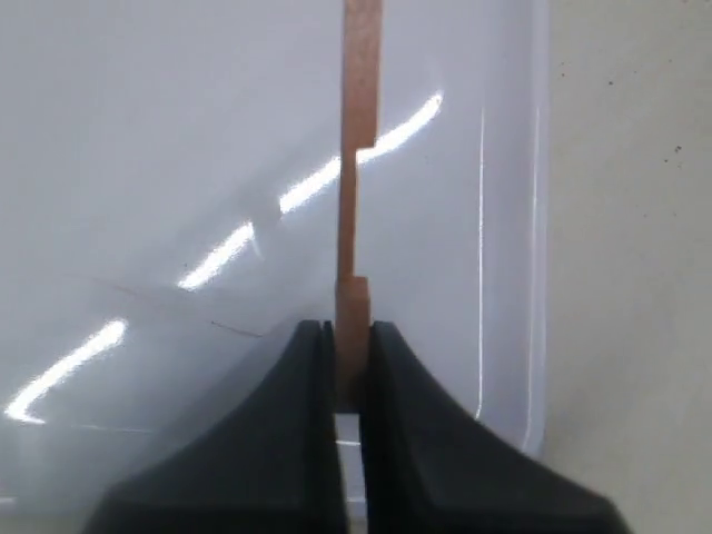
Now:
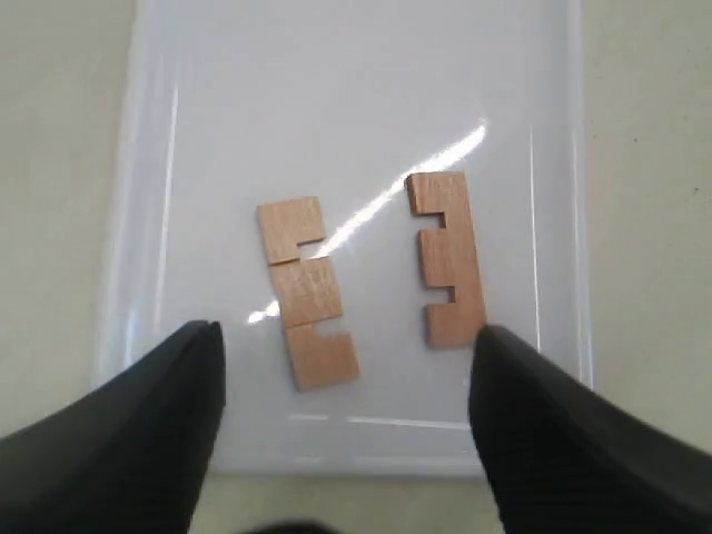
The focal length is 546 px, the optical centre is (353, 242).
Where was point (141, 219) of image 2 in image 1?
out of view
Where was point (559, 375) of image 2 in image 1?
on the gripper
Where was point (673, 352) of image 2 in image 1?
[642, 349]
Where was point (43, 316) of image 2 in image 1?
out of view
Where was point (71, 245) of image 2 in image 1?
out of view
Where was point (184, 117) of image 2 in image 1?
out of view
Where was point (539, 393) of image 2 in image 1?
on the gripper
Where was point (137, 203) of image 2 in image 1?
out of view
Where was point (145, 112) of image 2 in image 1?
out of view
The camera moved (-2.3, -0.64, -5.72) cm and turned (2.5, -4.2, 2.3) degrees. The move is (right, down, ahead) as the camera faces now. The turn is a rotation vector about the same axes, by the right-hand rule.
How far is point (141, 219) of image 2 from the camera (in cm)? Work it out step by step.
Same point in image 1: out of view, so can't triangulate
Estimated depth ≈ 21.1 cm
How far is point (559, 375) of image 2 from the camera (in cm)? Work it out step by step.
Same point in image 1: it moves with the camera, so can't triangulate
Estimated depth ≈ 9.4 cm
